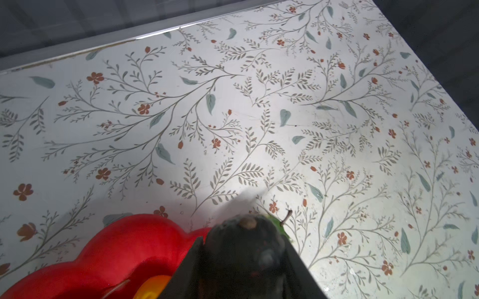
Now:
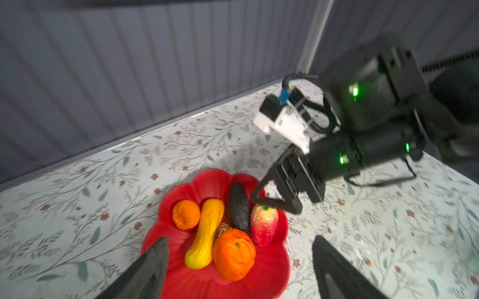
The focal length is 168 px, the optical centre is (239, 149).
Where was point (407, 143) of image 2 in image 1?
moved
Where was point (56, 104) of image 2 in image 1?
out of view
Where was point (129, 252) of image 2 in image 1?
out of view
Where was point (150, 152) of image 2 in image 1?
[18, 123]
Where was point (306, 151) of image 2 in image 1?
out of view
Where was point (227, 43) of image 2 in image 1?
out of view
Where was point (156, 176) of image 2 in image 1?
[29, 189]
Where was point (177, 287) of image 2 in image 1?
out of view
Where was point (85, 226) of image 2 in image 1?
out of view
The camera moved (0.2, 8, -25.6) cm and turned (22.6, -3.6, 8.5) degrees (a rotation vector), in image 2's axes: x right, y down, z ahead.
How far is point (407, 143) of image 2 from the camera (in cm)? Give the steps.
In image 1: it moved, so can't triangulate
Depth ~ 17.1 cm
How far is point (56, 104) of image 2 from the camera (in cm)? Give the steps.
In image 1: out of view, so can't triangulate
Depth ~ 37.2 cm
